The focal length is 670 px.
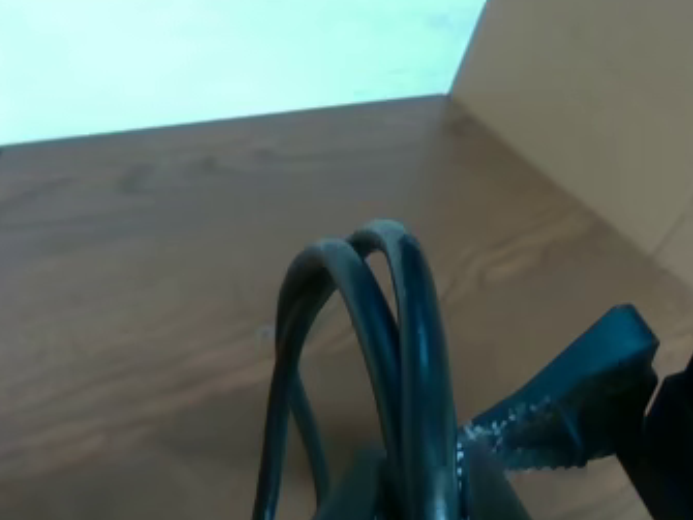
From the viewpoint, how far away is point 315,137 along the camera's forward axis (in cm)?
85.5

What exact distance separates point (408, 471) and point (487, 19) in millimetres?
999

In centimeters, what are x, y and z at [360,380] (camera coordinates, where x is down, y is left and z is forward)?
(10.1, -1.4, 57.5)

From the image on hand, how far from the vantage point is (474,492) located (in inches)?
3.03

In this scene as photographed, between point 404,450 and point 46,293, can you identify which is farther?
point 46,293

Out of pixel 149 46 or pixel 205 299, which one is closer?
pixel 205 299

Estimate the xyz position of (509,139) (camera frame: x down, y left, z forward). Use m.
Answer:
(-0.183, -0.250, 0.998)

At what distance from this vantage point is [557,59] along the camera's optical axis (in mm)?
907

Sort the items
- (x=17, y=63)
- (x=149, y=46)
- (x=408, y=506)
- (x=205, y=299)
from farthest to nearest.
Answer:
(x=149, y=46), (x=17, y=63), (x=205, y=299), (x=408, y=506)

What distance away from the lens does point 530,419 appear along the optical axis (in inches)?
7.96

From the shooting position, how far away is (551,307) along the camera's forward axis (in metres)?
0.723

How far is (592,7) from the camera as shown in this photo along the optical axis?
0.850m

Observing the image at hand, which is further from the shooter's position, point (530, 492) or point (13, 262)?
point (13, 262)

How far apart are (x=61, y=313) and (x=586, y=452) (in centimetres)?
44.2

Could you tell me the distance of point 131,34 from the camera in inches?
27.02

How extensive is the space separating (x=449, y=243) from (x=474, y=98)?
36.5 cm

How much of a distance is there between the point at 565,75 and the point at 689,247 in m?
0.290

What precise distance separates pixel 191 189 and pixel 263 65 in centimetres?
19.6

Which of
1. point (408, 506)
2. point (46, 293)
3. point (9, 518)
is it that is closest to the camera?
point (408, 506)

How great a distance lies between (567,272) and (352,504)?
2.479 ft

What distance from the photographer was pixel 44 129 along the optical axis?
0.700 metres

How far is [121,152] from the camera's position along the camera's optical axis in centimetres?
72.5

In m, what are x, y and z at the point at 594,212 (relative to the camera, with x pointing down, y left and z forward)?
(-0.067, -0.351, 0.913)
